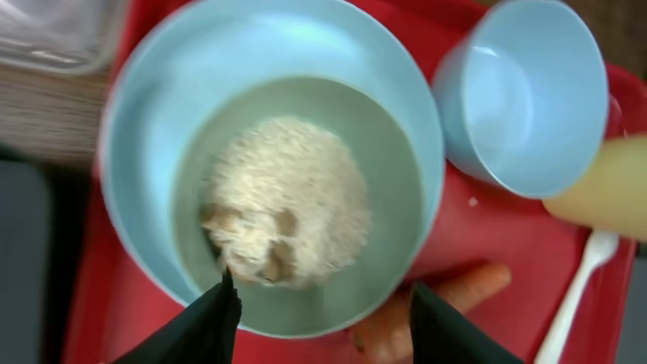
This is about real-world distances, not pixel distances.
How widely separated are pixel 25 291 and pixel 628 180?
1.090 feet

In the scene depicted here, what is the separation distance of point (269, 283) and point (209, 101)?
0.102 m

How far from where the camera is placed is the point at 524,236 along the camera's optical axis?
0.260 metres

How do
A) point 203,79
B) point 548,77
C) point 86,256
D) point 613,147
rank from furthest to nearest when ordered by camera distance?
point 548,77 → point 613,147 → point 203,79 → point 86,256

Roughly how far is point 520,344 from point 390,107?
0.736 ft

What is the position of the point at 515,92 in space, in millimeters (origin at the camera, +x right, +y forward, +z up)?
(145, 247, 68)

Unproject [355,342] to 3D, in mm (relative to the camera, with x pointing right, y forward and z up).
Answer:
(19, 195, -95)

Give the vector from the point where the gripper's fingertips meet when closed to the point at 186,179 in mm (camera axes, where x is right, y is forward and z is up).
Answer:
(-58, 45, 35)

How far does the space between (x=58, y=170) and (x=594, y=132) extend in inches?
12.39

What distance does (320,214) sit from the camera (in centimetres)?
18.0

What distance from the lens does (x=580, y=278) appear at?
0.278m

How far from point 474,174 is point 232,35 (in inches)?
6.70

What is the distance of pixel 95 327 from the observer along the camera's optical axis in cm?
16.3

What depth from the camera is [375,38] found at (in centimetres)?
18.8

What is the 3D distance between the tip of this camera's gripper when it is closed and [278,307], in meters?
0.078

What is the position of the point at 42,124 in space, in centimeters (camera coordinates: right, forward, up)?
(-13.6, 15.6, 2.8)

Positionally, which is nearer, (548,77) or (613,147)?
(613,147)

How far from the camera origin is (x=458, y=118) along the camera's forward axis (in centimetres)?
18.7

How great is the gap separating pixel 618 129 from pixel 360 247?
0.909 ft

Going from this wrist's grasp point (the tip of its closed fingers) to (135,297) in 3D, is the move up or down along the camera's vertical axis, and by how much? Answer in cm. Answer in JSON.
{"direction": "down", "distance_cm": 2.7}

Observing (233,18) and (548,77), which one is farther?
(548,77)

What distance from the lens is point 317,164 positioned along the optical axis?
0.185 meters

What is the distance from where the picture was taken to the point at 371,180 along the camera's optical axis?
19.3cm

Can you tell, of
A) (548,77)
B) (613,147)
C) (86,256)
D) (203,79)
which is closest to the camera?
(86,256)

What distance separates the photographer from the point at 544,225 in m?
0.267

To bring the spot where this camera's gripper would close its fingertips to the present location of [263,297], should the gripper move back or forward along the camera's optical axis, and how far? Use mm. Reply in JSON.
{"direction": "forward", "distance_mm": 71}
